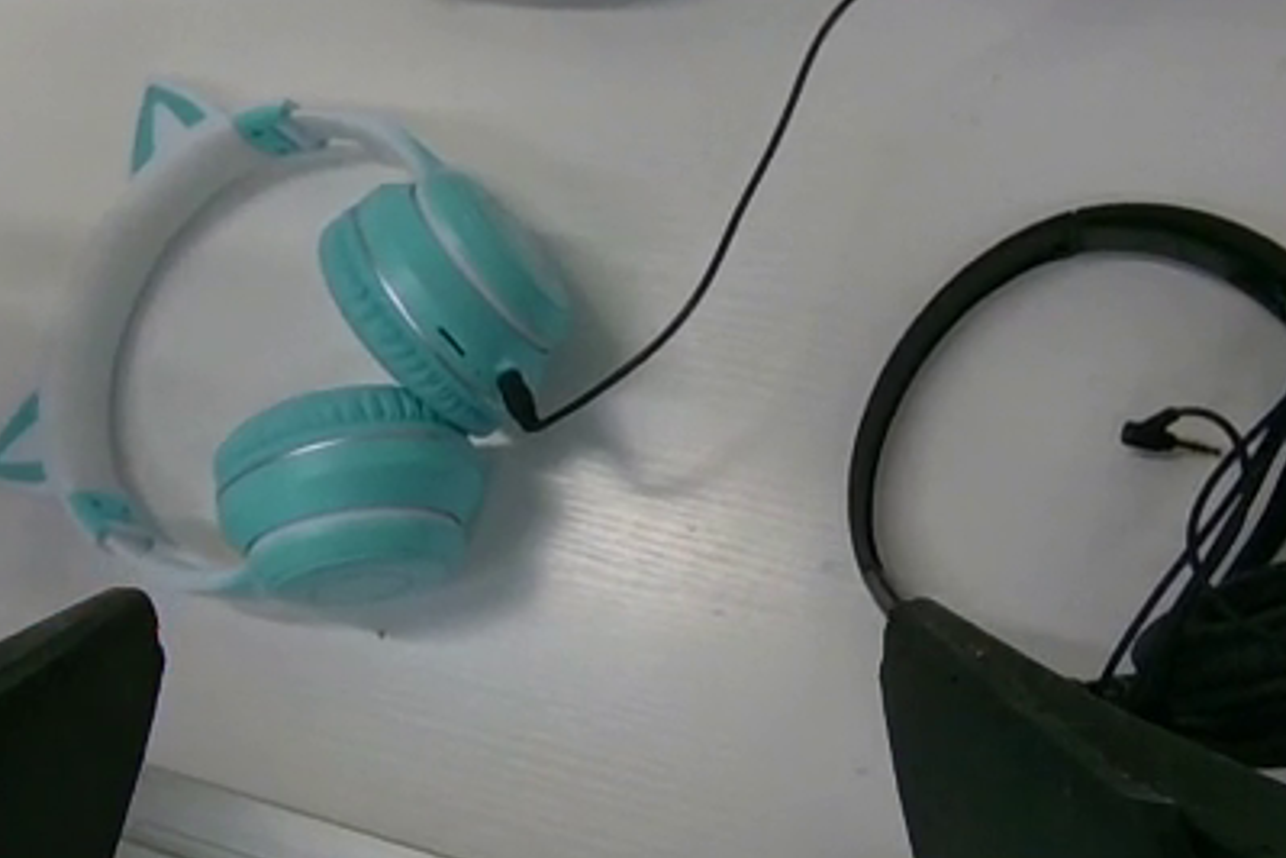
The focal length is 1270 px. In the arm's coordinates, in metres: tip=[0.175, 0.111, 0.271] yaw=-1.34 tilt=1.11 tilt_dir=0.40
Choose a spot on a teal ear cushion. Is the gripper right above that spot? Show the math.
Teal ear cushion: pixel (375, 320)
Where the gripper would land: (832, 688)
Offset right in the image ≈ -0.119 m
Offset up in the image ≈ 0.107 m
Image right, in the arm's axes = (cos(yaw), sin(yaw)) = (cos(-1.34), sin(-1.34)) = (0.229, -0.973)
Image up, in the arm's axes = (-sin(yaw), cos(yaw)) = (0.973, 0.229)
Move = offset right × image right + offset up × image up = -0.119 × (0.229, -0.973) + 0.107 × (0.973, 0.229) = (0.077, 0.140) m
New position = tip + move = (0.175, 0.111) + (0.077, 0.140) = (0.252, 0.251) m
Distance to move = √(0.077² + 0.140²) = 0.160 m
Lined up (within 0.02 m)? 0.160 ≥ 0.02, so no
